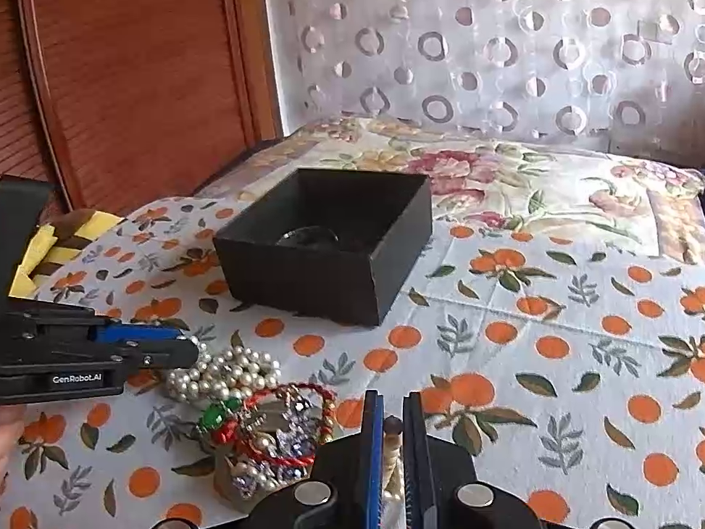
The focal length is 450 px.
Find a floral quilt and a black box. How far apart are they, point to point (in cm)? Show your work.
Floral quilt: at (630, 204), depth ≈ 99.6 cm
Black box: at (352, 230), depth ≈ 38.8 cm
Gap in the image plane ≈ 65.8 cm
Depth gap = 99.6 - 38.8 = 60.8 cm
Total distance = √(gap in the image plane² + depth gap²) = √(65.8² + 60.8²) = 89.6 cm
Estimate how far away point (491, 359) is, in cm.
26.7
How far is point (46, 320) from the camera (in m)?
0.206
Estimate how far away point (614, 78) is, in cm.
167.0
